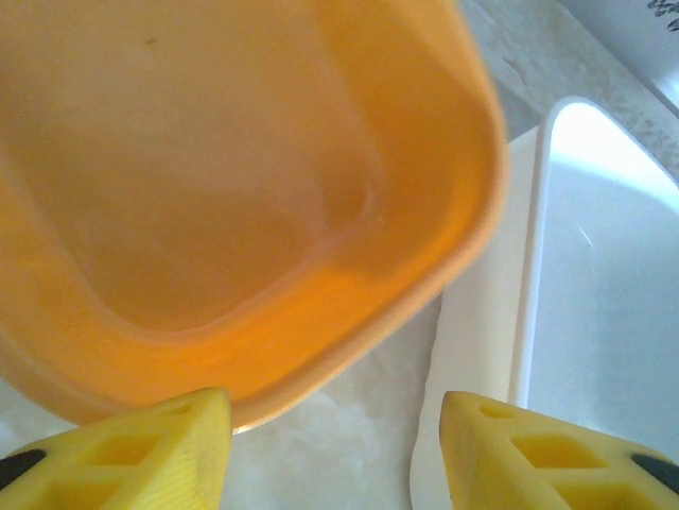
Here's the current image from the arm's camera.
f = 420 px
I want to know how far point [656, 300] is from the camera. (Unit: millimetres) 261 mm.
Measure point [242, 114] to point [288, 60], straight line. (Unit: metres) Looks like 0.037 m.
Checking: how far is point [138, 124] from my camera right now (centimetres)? I'd say 15.5 cm.
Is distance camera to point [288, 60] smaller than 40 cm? yes
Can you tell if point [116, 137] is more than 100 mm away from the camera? yes
